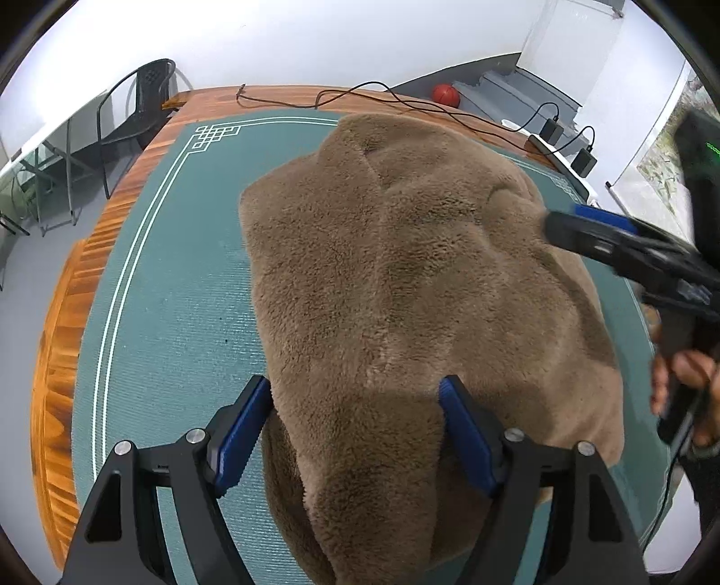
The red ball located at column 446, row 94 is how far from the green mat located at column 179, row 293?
1.983 metres
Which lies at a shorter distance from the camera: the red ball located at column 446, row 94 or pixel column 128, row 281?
pixel column 128, row 281
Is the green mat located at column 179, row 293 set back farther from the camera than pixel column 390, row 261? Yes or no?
yes
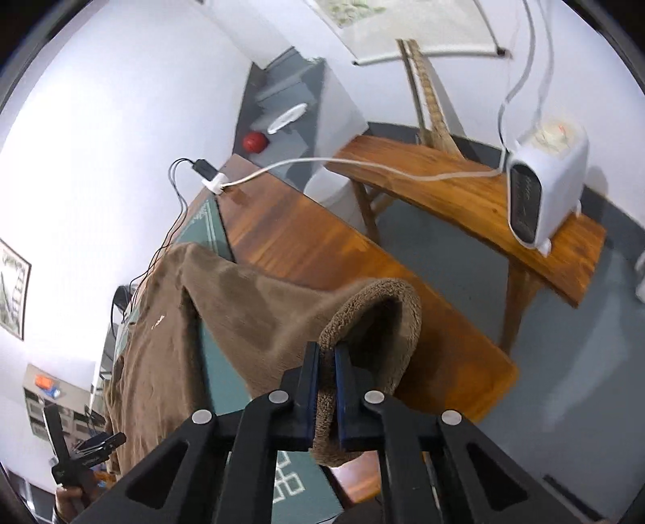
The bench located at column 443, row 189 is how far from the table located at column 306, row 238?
0.468 metres
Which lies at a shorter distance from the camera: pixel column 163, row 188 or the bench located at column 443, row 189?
the bench located at column 443, row 189
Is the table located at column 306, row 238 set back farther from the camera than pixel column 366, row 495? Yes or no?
yes
